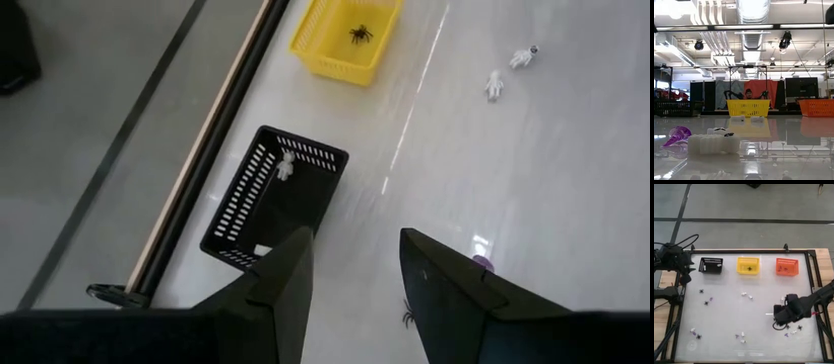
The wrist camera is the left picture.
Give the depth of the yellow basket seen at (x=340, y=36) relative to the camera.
around 0.462 m

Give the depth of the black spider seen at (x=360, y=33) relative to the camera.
around 0.456 m

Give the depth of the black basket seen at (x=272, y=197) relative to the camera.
around 0.405 m

